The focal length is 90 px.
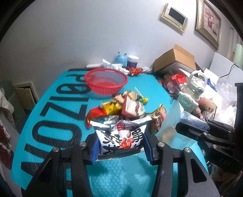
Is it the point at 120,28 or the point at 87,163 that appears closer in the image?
the point at 87,163

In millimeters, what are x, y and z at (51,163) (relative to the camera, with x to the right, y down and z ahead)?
(-60, 53, 51)

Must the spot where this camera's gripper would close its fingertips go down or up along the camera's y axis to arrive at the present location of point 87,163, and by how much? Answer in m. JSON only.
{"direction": "down", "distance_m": 0.018}

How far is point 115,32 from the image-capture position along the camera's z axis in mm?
463

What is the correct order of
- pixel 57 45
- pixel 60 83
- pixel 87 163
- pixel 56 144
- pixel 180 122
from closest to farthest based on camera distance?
1. pixel 87 163
2. pixel 180 122
3. pixel 56 144
4. pixel 60 83
5. pixel 57 45

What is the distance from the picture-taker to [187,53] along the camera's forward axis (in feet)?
1.44

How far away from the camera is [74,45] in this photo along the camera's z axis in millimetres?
471

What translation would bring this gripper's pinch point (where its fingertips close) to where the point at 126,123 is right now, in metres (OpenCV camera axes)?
(0.007, -0.011, -0.024)

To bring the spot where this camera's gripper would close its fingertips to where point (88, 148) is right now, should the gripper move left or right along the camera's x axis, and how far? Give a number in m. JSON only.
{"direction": "left", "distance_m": 0.030}

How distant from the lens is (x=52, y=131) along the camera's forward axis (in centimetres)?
20.4

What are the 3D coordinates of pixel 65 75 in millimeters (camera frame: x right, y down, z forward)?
(-317, -157, 453)

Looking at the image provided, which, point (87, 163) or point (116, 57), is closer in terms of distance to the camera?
point (87, 163)

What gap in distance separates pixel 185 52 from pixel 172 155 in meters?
0.65

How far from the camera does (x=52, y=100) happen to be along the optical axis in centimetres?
29.4

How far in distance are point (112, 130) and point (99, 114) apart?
0.14 metres

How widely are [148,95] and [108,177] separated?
35.3cm

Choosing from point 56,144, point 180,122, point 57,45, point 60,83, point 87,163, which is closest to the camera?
point 87,163

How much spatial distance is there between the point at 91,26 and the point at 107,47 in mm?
190

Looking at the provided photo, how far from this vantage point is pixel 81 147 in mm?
72

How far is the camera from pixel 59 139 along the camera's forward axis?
0.19 meters

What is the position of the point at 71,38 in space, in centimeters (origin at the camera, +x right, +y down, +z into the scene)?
(-32.3, -41.8, 43.1)

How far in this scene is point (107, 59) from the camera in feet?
1.90

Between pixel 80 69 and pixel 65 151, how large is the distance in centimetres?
58.5

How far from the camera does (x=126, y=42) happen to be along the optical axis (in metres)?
0.52

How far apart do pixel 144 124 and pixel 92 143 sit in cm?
6.6

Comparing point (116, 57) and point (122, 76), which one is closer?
point (122, 76)

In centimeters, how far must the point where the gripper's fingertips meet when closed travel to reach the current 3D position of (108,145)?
4.2
